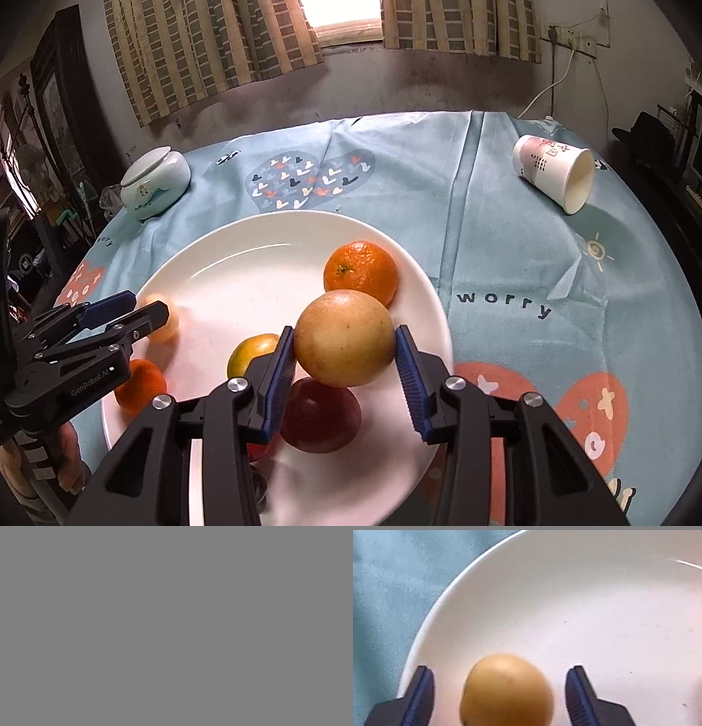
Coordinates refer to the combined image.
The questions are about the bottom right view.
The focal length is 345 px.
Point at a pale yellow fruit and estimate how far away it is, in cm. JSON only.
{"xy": [507, 702], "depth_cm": 11.4}
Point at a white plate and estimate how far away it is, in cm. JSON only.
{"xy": [554, 532], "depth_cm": 19.8}
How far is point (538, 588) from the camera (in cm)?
18.8
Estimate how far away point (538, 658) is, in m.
0.170
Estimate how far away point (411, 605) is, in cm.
19.0
